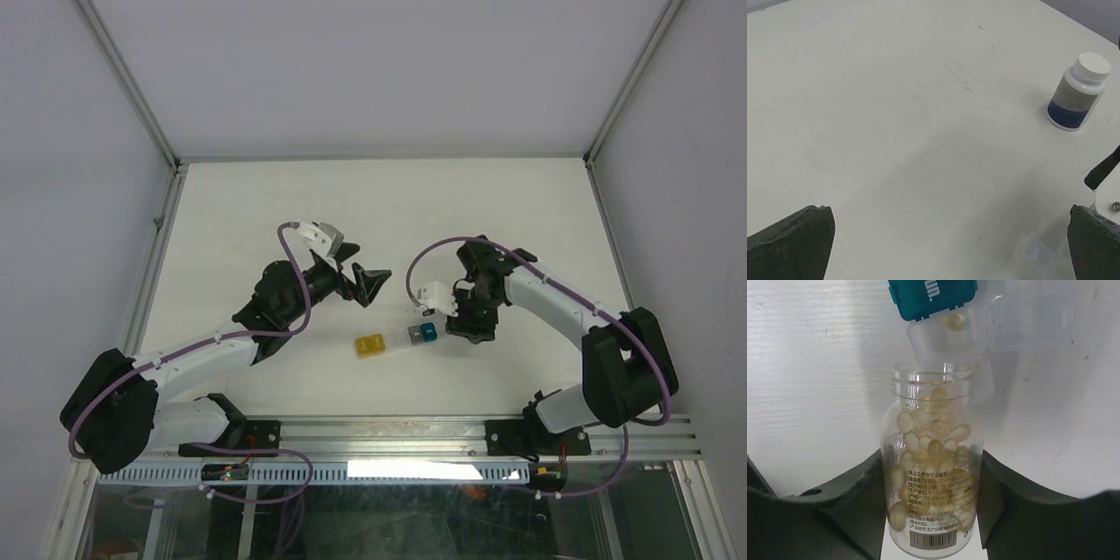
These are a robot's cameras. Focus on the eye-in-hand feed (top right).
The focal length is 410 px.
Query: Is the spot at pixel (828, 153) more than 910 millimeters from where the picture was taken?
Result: no
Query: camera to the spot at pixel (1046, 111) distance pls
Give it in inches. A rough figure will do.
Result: roughly 20 inches
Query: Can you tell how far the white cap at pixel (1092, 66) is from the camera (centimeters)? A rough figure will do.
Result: roughly 44 centimeters
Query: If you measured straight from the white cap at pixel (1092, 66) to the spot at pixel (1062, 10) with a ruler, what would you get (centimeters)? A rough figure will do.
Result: roughly 34 centimeters
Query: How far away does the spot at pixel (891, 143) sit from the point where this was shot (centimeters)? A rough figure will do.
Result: roughly 44 centimeters
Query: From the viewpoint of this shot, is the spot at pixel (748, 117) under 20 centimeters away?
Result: no
